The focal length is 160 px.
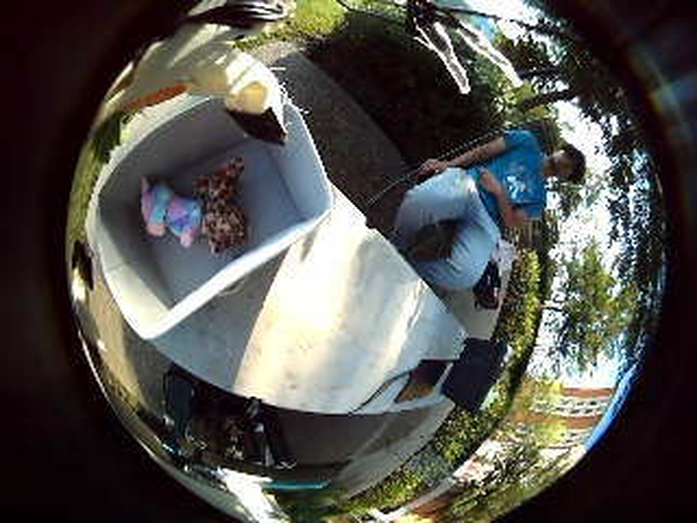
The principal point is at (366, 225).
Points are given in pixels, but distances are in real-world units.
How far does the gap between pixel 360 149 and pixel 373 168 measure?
0.167 m

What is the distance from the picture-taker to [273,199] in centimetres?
30.4

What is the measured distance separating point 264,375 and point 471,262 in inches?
32.81

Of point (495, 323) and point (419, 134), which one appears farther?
point (495, 323)

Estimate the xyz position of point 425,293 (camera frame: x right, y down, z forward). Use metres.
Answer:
(0.248, 0.208, 0.616)

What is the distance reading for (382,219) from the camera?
1.149 m

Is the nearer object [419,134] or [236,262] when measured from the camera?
[236,262]

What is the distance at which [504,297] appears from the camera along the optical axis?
3.571 metres

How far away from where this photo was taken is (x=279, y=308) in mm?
320

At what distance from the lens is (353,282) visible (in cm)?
42.9

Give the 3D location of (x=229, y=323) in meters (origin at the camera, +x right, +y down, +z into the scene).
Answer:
(-0.282, 0.173, 0.257)

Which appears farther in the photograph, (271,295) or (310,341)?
(310,341)

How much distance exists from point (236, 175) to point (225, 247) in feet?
0.379

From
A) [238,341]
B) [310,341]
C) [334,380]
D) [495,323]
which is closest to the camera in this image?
[238,341]

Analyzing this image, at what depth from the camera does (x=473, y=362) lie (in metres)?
0.739

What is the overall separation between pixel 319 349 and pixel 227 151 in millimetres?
506

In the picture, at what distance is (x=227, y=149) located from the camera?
0.240 m

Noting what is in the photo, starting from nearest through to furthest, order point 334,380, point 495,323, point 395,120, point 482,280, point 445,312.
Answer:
point 334,380 < point 445,312 < point 482,280 < point 395,120 < point 495,323

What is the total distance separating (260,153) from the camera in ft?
0.926

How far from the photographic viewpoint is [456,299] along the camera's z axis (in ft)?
5.993

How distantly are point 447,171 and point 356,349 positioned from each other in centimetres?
74.3

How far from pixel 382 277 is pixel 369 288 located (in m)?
0.055

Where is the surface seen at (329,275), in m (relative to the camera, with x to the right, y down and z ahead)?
(-0.083, 0.084, 0.390)
